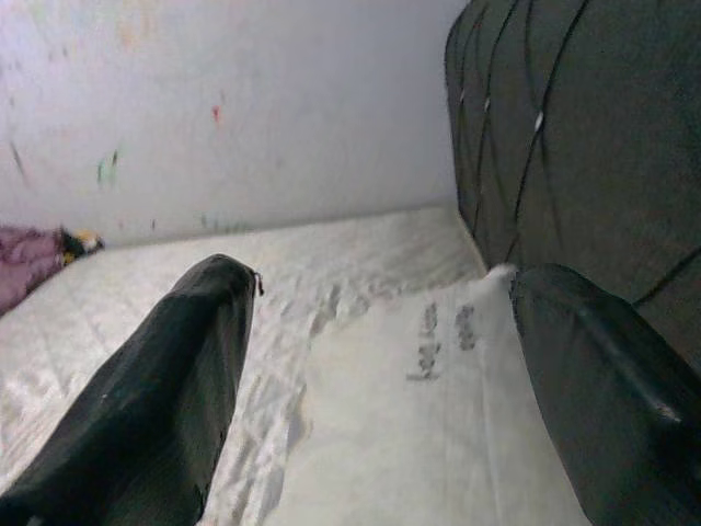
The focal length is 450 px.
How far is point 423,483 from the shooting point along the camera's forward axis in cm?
33.9

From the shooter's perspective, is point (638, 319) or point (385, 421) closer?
point (638, 319)

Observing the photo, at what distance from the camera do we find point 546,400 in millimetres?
91

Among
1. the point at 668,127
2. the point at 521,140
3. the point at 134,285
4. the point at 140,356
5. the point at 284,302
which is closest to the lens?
the point at 140,356

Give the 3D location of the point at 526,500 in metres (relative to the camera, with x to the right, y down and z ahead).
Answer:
(0.122, 0.167, 0.306)

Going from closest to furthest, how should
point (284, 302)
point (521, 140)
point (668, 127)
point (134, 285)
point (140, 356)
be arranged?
point (140, 356)
point (668, 127)
point (521, 140)
point (284, 302)
point (134, 285)

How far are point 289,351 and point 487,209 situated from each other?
1.492ft

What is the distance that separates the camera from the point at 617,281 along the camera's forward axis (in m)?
0.351

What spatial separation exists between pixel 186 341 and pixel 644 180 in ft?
1.070

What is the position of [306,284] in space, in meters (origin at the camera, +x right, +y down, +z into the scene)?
(-0.102, 0.062, 1.036)

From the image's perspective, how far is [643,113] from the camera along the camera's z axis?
291 millimetres

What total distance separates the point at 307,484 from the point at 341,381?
126 millimetres

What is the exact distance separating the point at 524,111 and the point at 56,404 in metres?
0.867

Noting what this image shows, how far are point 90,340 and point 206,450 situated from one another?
1.052 m

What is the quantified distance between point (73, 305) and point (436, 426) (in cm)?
111.4

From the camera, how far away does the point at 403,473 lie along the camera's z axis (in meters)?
0.345

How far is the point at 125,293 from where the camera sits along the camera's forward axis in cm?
117.0

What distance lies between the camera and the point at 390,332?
1.701ft

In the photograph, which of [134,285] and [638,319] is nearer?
[638,319]

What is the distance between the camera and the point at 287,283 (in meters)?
1.060

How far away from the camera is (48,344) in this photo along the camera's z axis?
0.982m

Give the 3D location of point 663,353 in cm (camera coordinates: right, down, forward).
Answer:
(4.6, 1.4, 6.5)

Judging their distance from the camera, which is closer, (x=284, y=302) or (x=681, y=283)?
(x=681, y=283)
